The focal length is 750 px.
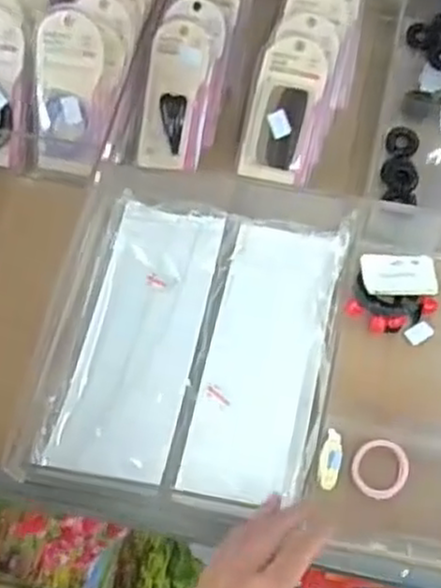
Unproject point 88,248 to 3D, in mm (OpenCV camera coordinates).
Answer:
(-120, -41, 699)

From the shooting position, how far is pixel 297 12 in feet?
2.428

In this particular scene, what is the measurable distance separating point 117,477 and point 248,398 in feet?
0.419

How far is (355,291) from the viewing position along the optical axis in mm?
670

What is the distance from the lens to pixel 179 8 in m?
0.746

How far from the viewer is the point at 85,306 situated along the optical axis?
0.678 m

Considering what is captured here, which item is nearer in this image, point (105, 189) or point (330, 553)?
point (330, 553)

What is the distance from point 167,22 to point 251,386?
0.358 m

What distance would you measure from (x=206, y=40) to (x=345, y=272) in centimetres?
25.8

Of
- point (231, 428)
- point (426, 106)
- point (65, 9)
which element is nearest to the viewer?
point (231, 428)

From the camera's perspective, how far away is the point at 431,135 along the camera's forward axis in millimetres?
755

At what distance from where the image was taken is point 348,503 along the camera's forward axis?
59.0cm

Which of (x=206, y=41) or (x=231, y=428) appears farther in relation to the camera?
(x=206, y=41)

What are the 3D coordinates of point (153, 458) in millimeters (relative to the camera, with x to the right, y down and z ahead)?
(-55, 135, 609)

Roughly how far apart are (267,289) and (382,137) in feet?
0.653

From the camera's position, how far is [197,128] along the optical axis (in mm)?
738

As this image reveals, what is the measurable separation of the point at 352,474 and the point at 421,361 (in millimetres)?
126

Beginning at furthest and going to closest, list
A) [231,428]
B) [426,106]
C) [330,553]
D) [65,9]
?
[426,106] > [65,9] > [231,428] > [330,553]

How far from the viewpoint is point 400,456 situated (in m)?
0.609

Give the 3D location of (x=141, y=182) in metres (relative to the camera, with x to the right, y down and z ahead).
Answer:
(-0.073, -0.104, 0.720)

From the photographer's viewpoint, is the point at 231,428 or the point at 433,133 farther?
the point at 433,133

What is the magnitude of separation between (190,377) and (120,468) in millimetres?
100

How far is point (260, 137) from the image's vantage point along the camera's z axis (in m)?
0.721
